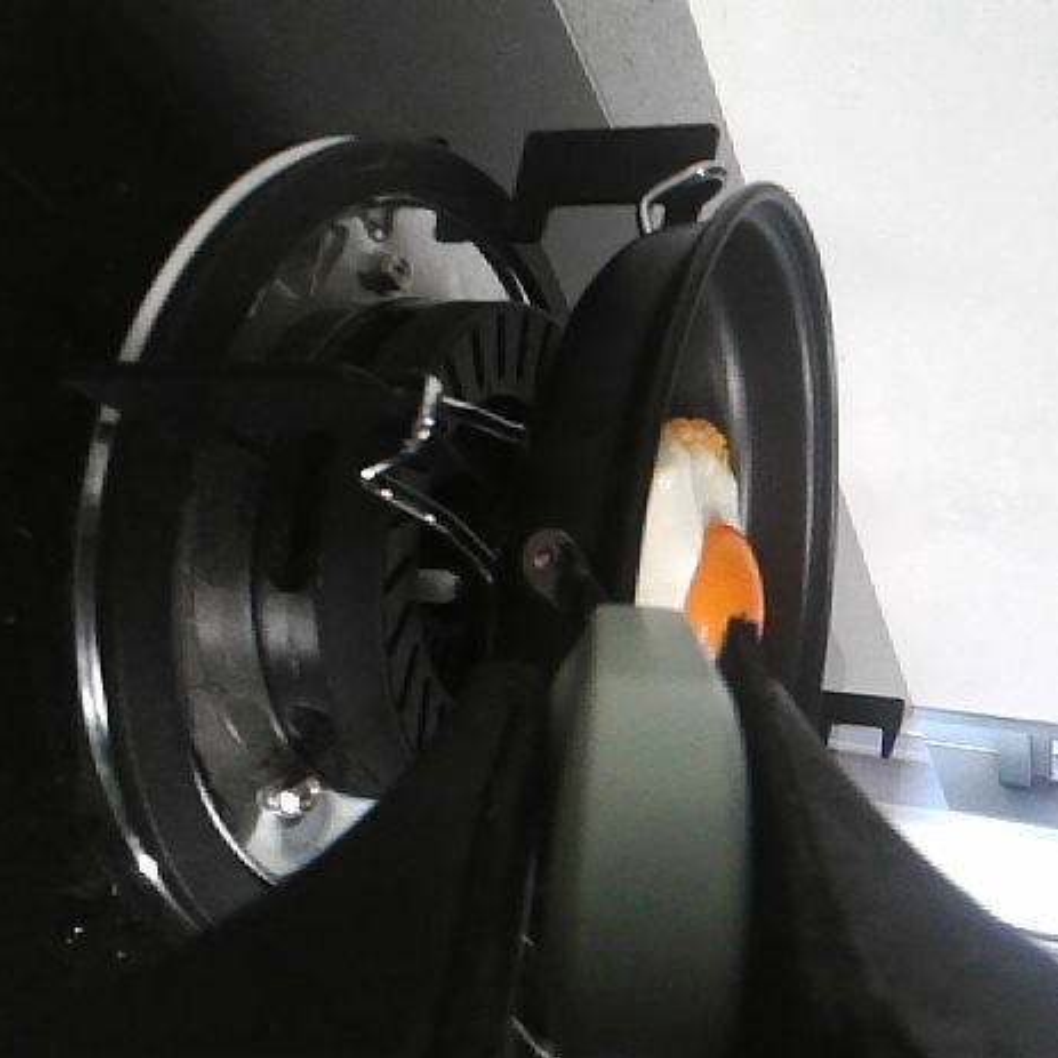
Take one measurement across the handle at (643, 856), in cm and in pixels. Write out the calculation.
Real size: about 1.7 cm
Edge pixels: (549, 845), (749, 869)
Size in the image = sqrt((749 - 549)^2 + (869 - 845)^2) = 201 px
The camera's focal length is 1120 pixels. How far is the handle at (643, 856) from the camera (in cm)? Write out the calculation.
Distance = focal length * real size / size in the image = 1120 * 1.7 / 201 = 9.5 cm
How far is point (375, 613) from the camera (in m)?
0.20
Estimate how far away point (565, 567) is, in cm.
15.9
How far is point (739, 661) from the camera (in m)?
0.12
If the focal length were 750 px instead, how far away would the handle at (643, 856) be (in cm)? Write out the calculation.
Distance = focal length * real size / size in the image = 750 * 1.7 / 201 = 6.3 cm
